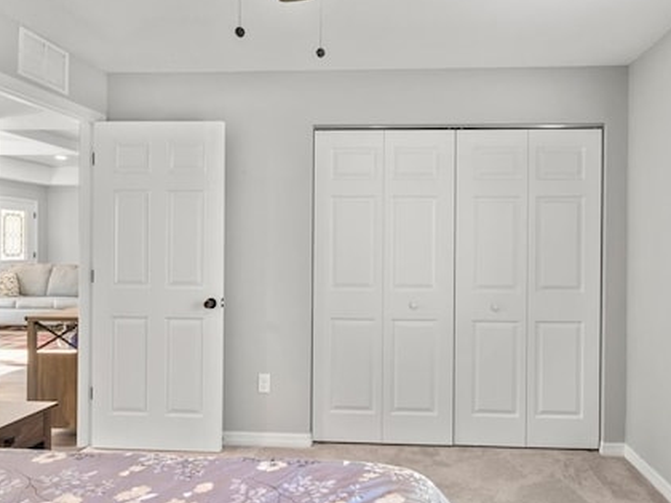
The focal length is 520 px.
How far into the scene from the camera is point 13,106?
4450 mm

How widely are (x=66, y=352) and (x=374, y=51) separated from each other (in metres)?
2.77

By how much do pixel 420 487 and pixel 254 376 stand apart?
2185 millimetres

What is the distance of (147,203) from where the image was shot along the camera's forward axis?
3.29 m

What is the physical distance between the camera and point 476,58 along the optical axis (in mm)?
3033

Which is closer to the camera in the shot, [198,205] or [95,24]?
[95,24]

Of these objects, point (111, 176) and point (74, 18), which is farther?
point (111, 176)

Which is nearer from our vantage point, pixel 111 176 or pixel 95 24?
pixel 95 24

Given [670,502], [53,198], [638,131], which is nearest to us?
[670,502]

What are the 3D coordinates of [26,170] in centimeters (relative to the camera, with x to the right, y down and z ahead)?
(-463, -122, 812)

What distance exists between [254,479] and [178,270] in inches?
83.3

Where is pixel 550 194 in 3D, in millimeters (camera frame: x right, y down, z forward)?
(1351, -360, 3158)

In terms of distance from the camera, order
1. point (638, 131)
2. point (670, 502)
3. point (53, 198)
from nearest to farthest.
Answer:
point (670, 502) < point (638, 131) < point (53, 198)

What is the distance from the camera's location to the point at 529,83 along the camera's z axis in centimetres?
318

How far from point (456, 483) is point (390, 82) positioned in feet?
7.93

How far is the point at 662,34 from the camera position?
2624mm

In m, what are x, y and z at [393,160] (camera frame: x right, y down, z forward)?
(0.38, -0.58, 3.29)

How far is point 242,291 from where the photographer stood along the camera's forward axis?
11.1 ft

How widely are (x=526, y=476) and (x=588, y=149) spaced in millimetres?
1996

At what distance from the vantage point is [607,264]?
3.11 m

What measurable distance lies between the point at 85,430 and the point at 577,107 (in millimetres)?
3674

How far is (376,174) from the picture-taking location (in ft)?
10.8

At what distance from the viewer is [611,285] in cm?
310
